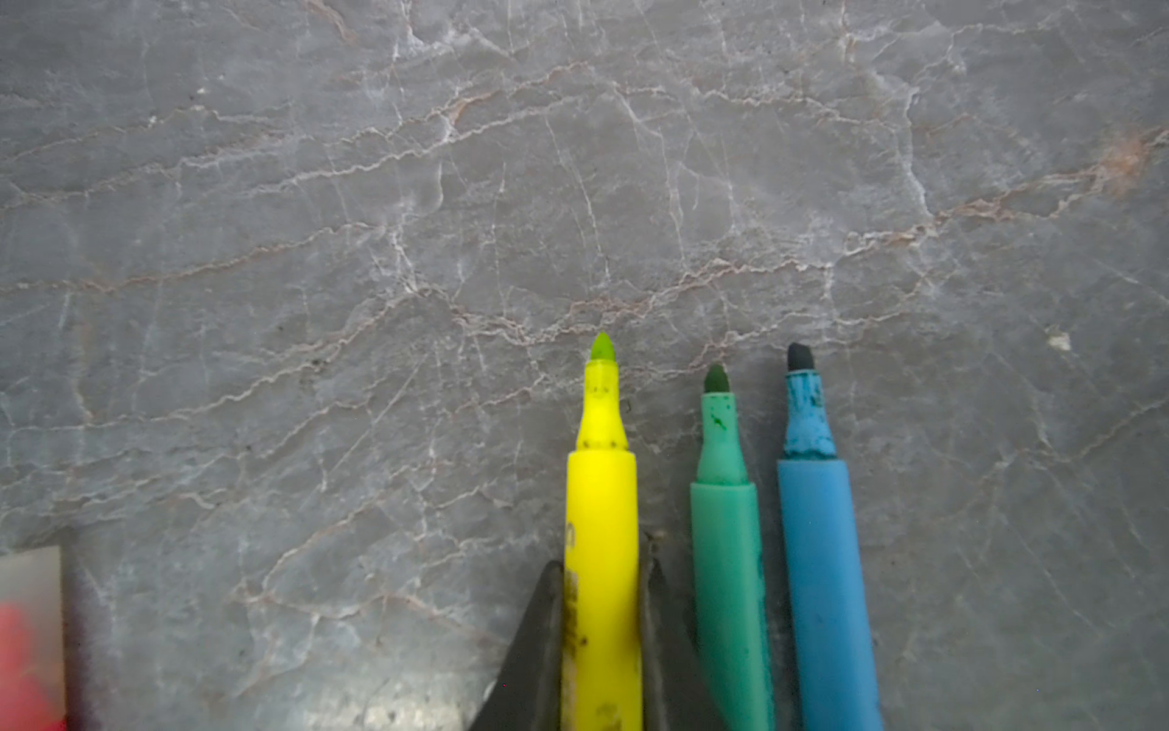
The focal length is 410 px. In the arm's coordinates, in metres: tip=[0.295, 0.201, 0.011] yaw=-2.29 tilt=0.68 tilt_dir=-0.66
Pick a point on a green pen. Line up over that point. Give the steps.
Green pen: at (728, 544)
Where the gripper would land: (594, 587)
Error right in the picture: about 0.029 m
Error up in the picture: about 0.009 m
Picture right, in the arm's axes = (cos(yaw), sin(yaw)) = (cos(-2.29), sin(-2.29)) = (-0.659, -0.752)
Picture up, in the arm's axes = (-sin(yaw), cos(yaw)) = (0.752, -0.659)
Move = error right * picture right + error up * picture up = 0.029 * (-0.659, -0.752) + 0.009 * (0.752, -0.659) = (-0.012, -0.028) m
Goal = tip + move = (0.295, 0.201) + (-0.012, -0.028) = (0.283, 0.173) m
Length of the move = sqrt((-0.012)^2 + (-0.028)^2) = 0.030 m
Already lined up (within 0.02 m)? 0.030 >= 0.02, so no
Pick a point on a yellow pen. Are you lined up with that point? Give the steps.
Yellow pen: at (601, 506)
Where the gripper would land: (594, 587)
Error right in the picture: about 0.002 m
Error up in the picture: about 0.018 m
Picture right, in the arm's axes = (cos(yaw), sin(yaw)) = (cos(-2.29), sin(-2.29)) = (-0.659, -0.752)
Picture up, in the arm's axes = (-sin(yaw), cos(yaw)) = (0.752, -0.659)
Move = error right * picture right + error up * picture up = 0.002 * (-0.659, -0.752) + 0.018 * (0.752, -0.659) = (0.012, -0.013) m
Goal = tip + move = (0.295, 0.201) + (0.012, -0.013) = (0.307, 0.188) m
Length of the move = sqrt(0.012^2 + (-0.013)^2) = 0.018 m
Lined up (within 0.02 m)? 0.018 < 0.02, so yes
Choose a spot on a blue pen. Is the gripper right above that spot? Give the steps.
Blue pen: at (822, 544)
Where the gripper would land: (594, 587)
Error right in the picture: about 0.049 m
Error up in the picture: about 0.010 m
Picture right, in the arm's axes = (cos(yaw), sin(yaw)) = (cos(-2.29), sin(-2.29)) = (-0.659, -0.752)
Picture up, in the arm's axes = (-sin(yaw), cos(yaw)) = (0.752, -0.659)
Move = error right * picture right + error up * picture up = 0.049 * (-0.659, -0.752) + 0.010 * (0.752, -0.659) = (-0.025, -0.043) m
Goal = tip + move = (0.295, 0.201) + (-0.025, -0.043) = (0.270, 0.158) m
Length of the move = sqrt((-0.025)^2 + (-0.043)^2) = 0.050 m
Lined up (within 0.02 m)? 0.050 >= 0.02, so no
